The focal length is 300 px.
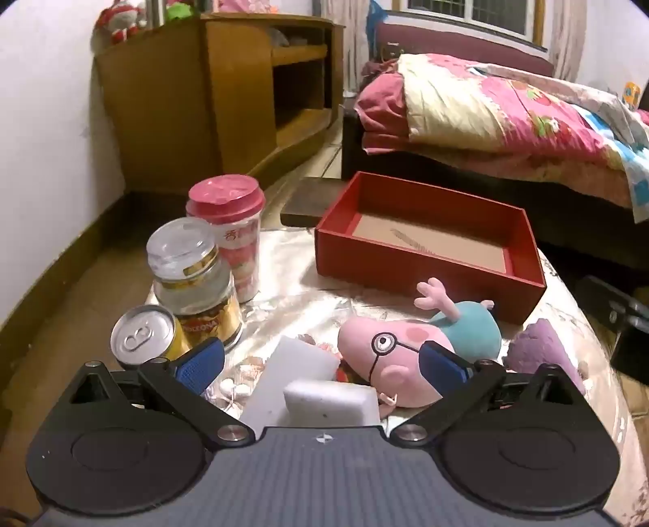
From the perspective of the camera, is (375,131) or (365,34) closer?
(375,131)

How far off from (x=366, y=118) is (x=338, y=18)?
7.867 ft

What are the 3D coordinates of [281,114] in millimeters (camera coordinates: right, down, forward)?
(-209, -793, 1358)

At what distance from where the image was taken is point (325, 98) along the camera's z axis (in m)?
1.462

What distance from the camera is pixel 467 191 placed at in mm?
558

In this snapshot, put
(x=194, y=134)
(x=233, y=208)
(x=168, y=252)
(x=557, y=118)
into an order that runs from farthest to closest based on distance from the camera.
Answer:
(x=194, y=134)
(x=557, y=118)
(x=233, y=208)
(x=168, y=252)

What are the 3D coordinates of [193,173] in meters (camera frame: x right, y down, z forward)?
(-0.375, -0.290, 0.786)

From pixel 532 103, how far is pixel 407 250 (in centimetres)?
48.0

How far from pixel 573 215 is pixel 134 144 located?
123.7 cm

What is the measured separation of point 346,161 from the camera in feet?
1.907

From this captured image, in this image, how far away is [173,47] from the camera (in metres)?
0.520

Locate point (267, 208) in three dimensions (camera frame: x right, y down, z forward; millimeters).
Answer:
(-182, -212, 965)

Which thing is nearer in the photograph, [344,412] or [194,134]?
[344,412]

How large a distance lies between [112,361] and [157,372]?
0.657 m

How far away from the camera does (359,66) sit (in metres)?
2.242

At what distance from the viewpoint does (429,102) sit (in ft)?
1.566

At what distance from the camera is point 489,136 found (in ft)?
1.486

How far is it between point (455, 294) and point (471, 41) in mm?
2806

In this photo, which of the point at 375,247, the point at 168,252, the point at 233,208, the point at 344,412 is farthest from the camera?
the point at 375,247

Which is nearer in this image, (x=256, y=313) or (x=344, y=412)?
(x=344, y=412)

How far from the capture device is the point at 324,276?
38.9 cm

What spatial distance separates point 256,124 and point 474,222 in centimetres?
72.4

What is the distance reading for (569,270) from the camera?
2.043 feet
